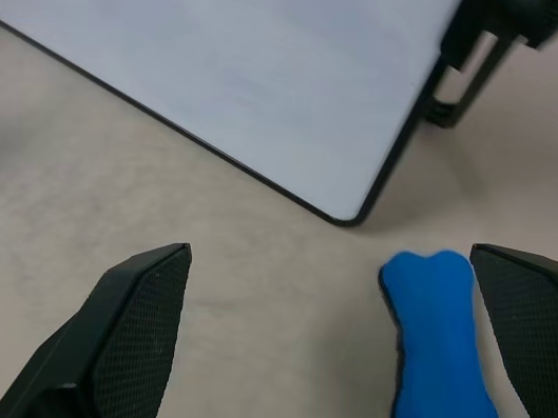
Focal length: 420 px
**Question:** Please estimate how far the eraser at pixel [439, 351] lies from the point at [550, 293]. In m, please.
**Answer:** Around 0.094 meters

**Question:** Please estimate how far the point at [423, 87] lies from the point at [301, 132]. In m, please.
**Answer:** Around 0.051 meters

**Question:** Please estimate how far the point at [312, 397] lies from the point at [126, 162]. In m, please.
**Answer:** Around 0.133 meters

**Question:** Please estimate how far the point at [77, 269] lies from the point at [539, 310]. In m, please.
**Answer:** Around 0.166 meters

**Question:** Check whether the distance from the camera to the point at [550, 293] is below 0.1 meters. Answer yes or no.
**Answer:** Yes

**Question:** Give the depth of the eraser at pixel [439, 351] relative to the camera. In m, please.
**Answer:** Around 0.156 meters

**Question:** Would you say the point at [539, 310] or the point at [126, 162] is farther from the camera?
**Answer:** The point at [126, 162]

